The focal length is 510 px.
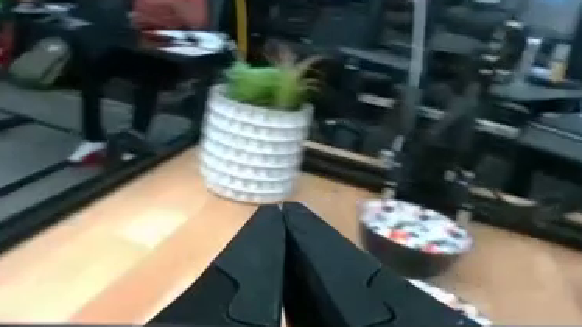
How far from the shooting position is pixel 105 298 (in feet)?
1.345

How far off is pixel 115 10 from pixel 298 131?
6.192 feet

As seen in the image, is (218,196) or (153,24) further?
(153,24)

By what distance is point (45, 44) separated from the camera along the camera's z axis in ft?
10.081

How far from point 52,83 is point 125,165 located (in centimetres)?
293.0

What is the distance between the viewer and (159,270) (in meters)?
0.466

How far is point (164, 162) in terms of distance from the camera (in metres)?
0.710

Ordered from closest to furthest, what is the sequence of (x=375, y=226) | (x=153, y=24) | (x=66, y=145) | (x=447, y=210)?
(x=375, y=226) → (x=447, y=210) → (x=153, y=24) → (x=66, y=145)

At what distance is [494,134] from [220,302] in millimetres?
568

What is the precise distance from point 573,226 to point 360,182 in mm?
312

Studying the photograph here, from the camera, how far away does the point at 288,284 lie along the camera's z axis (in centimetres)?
8.6

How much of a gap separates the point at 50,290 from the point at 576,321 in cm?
51.7

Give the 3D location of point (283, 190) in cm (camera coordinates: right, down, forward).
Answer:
(-1.1, 3.5, 66.7)

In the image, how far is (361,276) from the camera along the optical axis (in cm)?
7.3

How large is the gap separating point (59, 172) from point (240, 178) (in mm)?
2139

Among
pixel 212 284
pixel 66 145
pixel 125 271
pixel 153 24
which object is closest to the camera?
pixel 212 284

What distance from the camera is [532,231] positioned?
76.3cm

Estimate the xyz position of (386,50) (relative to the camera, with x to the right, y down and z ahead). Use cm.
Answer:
(25.1, -30.3, 136.8)

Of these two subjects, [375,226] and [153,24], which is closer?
[375,226]

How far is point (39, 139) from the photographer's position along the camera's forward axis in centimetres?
280.5

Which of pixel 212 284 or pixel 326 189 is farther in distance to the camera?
pixel 326 189

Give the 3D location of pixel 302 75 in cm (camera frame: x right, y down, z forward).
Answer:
(1.3, -11.2, 64.2)

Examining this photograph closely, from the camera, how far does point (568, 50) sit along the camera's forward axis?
1.368 m
